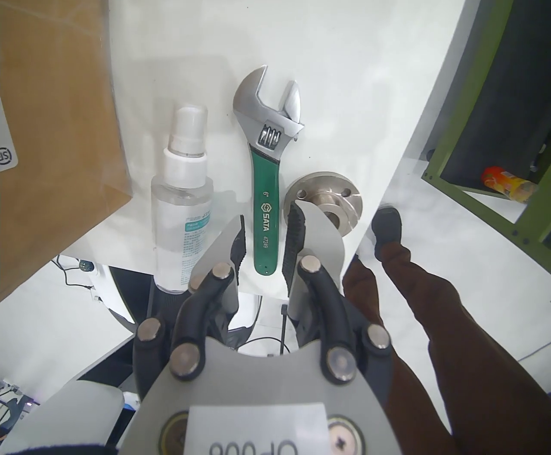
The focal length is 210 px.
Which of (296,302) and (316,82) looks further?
(316,82)

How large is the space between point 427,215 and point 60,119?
1.044 m

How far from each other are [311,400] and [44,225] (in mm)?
140

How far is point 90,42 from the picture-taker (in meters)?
0.100

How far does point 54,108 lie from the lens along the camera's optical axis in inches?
3.61

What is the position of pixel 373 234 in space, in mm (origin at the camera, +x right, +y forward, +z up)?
(457, 889, -62)

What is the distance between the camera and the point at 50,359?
68.41 inches

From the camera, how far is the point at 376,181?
0.140m

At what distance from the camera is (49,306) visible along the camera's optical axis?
1.431m

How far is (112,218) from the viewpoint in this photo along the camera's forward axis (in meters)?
0.184

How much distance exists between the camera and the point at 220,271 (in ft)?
0.281

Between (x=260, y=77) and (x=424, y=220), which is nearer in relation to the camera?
(x=260, y=77)

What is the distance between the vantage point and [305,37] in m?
0.103

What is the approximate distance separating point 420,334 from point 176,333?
160.2cm

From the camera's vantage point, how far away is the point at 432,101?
0.614 meters

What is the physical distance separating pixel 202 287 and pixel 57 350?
2694 mm

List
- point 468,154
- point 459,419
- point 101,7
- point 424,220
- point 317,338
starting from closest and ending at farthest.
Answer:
point 317,338, point 101,7, point 459,419, point 468,154, point 424,220

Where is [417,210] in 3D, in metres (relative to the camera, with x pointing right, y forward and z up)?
(0.603, 0.806, 0.039)

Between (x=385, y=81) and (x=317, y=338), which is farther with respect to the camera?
(x=385, y=81)

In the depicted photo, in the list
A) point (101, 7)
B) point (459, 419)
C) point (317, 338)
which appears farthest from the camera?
point (459, 419)

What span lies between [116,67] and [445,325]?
758 mm

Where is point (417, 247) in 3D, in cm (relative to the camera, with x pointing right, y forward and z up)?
(66.7, 89.0, -12.3)

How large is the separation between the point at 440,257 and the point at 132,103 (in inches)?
47.48
